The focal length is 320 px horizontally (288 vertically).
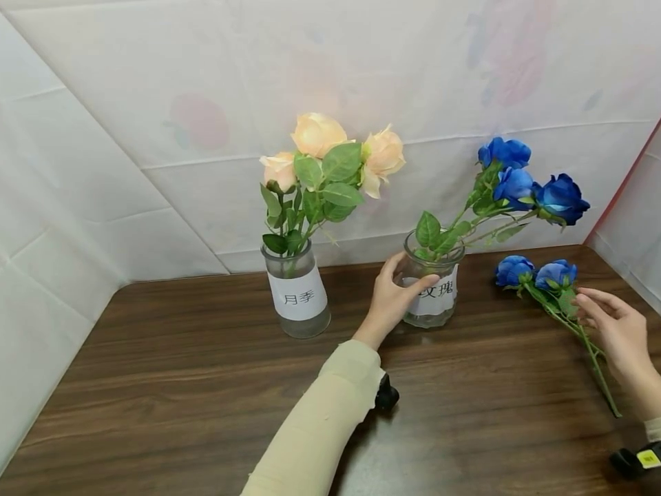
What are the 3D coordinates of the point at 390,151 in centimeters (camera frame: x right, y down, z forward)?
(7.5, -13.3, 39.6)

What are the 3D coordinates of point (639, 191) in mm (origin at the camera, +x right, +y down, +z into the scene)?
(589, -121, 538)

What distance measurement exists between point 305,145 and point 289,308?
259 millimetres

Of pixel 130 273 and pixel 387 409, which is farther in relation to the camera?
pixel 130 273

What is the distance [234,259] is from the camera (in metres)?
0.67

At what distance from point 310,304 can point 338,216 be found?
6.27 inches

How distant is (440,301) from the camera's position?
490 millimetres

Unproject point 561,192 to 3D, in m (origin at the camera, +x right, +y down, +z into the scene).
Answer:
(0.261, -0.070, 0.332)

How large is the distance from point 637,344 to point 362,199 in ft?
1.30

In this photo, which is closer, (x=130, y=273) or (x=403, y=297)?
(x=403, y=297)

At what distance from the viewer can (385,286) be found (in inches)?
18.77

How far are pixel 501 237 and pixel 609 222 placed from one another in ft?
1.40

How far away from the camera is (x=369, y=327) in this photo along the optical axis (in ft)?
1.45

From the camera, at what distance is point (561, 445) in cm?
38.9

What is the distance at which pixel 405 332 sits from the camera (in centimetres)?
55.3

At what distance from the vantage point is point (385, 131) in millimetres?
383

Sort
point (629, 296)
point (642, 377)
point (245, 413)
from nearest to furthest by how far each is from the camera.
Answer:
1. point (642, 377)
2. point (245, 413)
3. point (629, 296)

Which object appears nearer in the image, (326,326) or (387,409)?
(387,409)

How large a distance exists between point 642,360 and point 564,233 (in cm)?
37.9

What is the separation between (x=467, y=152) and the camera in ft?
1.64

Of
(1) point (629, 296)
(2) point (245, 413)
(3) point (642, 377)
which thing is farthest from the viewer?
(1) point (629, 296)

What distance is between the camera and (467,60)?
39.7 cm

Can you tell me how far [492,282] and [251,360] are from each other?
1.536 feet
